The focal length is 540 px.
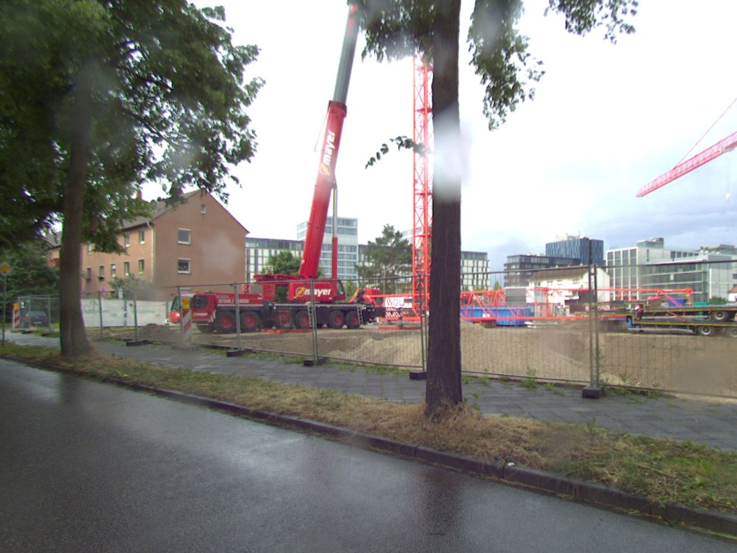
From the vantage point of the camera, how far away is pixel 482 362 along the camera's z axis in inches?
945

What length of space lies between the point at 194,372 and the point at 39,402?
3.51 meters

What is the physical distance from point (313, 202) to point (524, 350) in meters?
22.3

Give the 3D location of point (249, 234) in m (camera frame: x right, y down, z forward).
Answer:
(-12.33, -4.25, 58.31)

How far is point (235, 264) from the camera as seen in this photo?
5689 centimetres

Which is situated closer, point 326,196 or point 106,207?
point 106,207

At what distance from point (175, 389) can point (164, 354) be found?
25.1ft

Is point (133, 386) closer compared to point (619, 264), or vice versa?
point (619, 264)

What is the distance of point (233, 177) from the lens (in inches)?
662

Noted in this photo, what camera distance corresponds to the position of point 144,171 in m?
18.0

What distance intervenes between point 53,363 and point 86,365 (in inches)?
53.3

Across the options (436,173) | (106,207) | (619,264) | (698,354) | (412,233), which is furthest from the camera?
(412,233)

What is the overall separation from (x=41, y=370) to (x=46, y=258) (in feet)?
173

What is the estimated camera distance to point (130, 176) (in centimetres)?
1874

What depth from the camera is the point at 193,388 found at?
9.62 m

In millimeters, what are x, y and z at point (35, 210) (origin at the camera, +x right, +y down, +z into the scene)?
(-13861, -2637, 24031)

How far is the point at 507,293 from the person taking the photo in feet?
30.2

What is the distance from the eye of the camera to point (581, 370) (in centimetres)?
2609

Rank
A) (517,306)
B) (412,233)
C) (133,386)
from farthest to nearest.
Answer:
1. (412,233)
2. (133,386)
3. (517,306)

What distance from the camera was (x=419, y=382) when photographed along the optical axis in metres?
10.0

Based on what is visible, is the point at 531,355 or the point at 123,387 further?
the point at 531,355

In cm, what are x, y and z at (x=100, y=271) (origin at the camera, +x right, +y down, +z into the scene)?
(-2851, -44, 6078)

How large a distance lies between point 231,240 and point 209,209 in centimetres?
371
